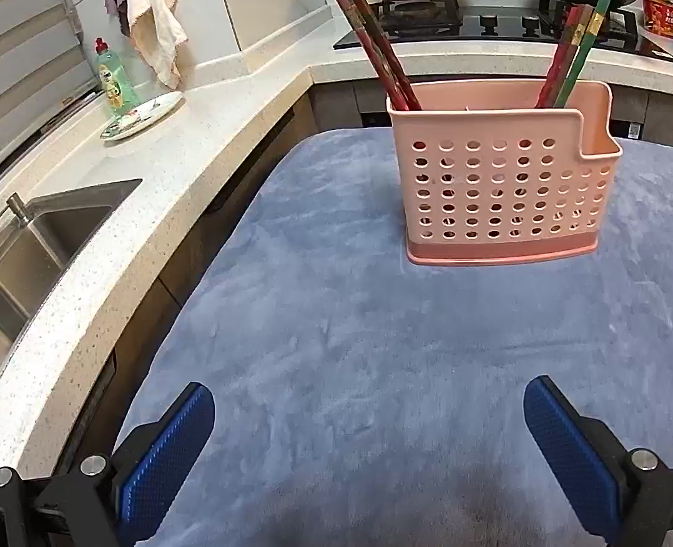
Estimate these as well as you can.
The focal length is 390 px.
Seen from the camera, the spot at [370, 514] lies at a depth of 20.6 centimetres.
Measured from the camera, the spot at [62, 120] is 73.6 centimetres away.
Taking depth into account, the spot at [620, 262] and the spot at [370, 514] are 30.2 centimetres apart.
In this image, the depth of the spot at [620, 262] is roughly 28.5 centimetres.
